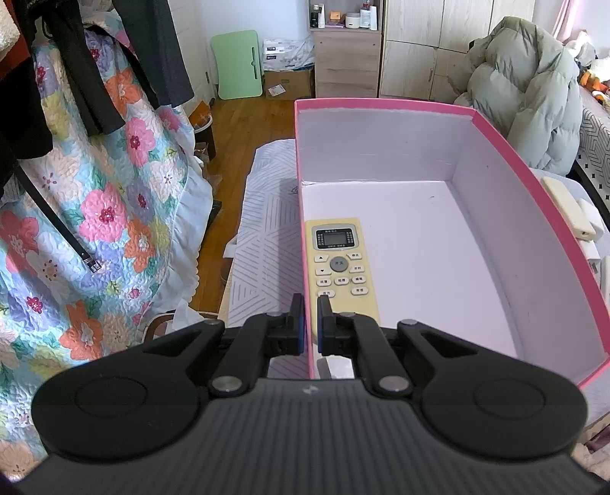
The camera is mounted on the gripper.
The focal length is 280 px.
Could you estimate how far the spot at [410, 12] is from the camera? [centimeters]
127.6
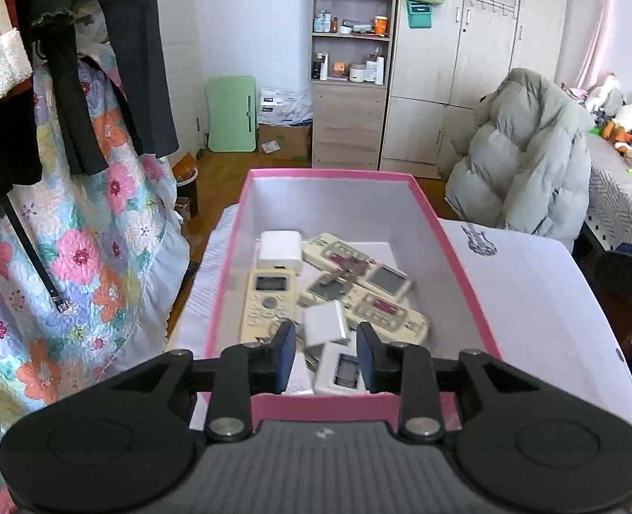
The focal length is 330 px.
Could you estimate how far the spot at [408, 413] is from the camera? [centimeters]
6.3
